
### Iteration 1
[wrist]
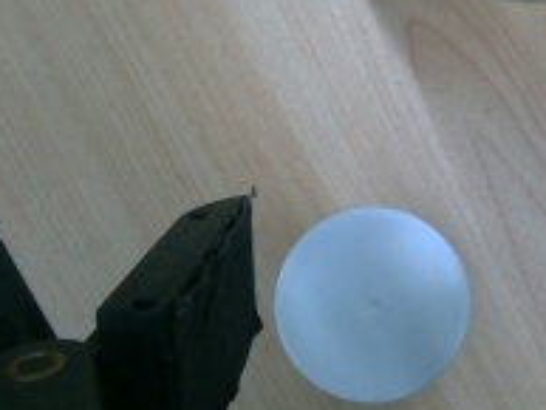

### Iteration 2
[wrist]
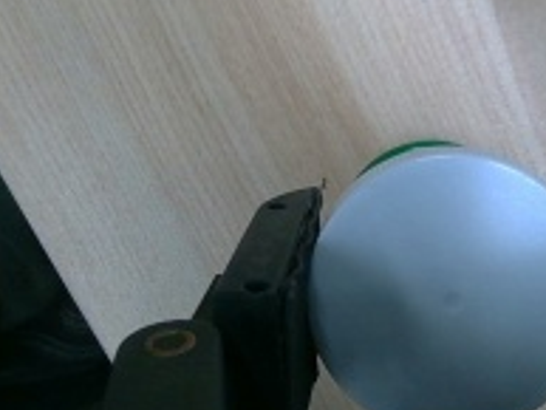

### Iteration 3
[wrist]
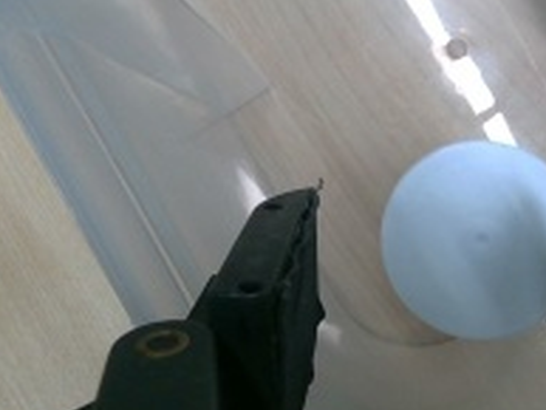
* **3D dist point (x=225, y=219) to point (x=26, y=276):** 2.5 in.
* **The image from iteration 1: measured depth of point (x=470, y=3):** 6.9 in.
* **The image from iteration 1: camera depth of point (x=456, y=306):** 4.8 in.
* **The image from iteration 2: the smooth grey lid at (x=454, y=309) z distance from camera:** 3.0 in.
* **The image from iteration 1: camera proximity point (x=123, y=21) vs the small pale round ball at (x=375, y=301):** The small pale round ball at (x=375, y=301).
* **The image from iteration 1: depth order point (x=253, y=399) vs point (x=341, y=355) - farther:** Point (x=253, y=399).
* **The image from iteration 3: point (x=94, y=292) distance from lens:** 7.7 in.
